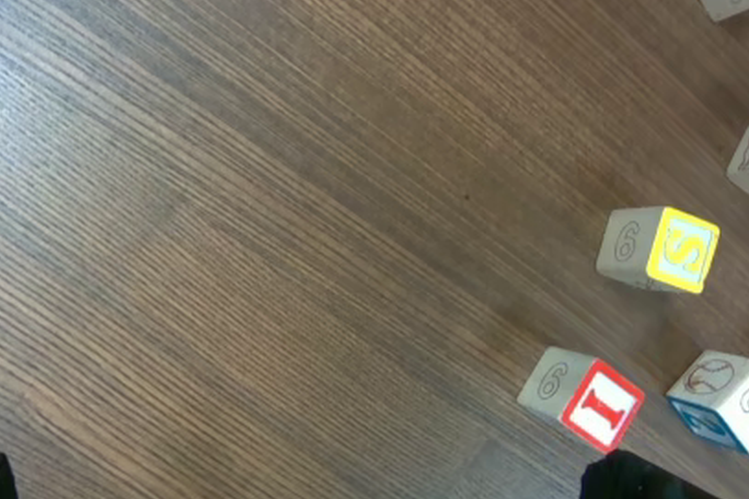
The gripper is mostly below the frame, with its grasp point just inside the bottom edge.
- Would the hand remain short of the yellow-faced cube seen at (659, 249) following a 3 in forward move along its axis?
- Yep.
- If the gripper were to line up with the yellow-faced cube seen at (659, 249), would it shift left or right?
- Right.
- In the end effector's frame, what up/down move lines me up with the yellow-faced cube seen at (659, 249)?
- Down by 1.0 in.
